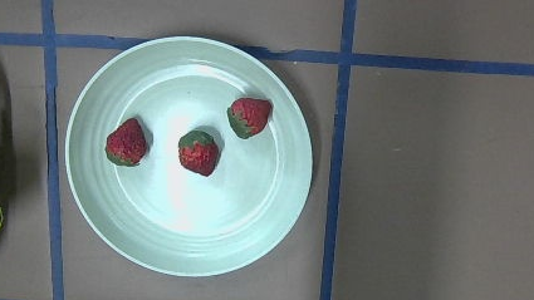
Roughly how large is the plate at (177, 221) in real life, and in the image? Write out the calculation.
True size ≈ 19.3 cm
Opposite edges: (65, 156), (310, 156)
Apparent size = 310 - 65 = 245 px
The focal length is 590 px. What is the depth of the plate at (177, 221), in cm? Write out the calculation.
Depth = focal length × true size / apparent size = 590 × 19.3 / 245 = 46.5 cm
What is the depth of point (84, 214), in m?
0.471
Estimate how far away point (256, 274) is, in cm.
52.1
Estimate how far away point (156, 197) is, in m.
0.492
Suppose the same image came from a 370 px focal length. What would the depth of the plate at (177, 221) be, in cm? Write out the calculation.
Depth = focal length × true size / apparent size = 370 × 19.3 / 245 = 29.1 cm
